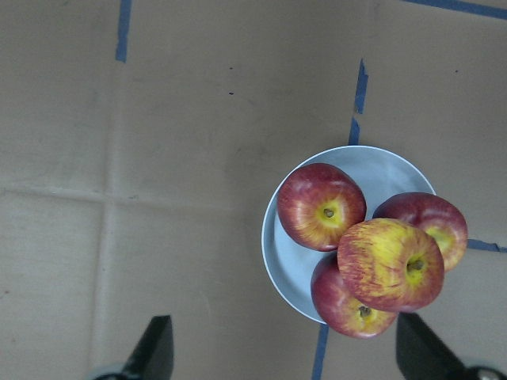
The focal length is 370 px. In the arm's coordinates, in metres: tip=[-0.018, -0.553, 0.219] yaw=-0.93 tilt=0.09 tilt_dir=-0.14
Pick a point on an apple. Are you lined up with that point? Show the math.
Apple: pixel (321, 201)
Where the gripper would land: (255, 239)
Offset right in the picture ≈ 0.051 m
Offset up in the picture ≈ 0.043 m
Picture right, in the arm's axes = (cos(yaw), sin(yaw)) = (cos(-0.93), sin(-0.93)) = (0.598, -0.802)
Picture up, in the arm's axes = (-sin(yaw), cos(yaw)) = (0.802, 0.598)
Move = offset right × picture right + offset up × picture up = 0.051 × (0.598, -0.802) + 0.043 × (0.802, 0.598) = (0.065, -0.015) m
New position = tip + move = (-0.018, -0.553) + (0.065, -0.015) = (0.047, -0.568) m
Length of the move = √(0.065² + (-0.015)²) = 0.067 m
Lined up (within 0.02 m)? 0.067 ≥ 0.02, so no
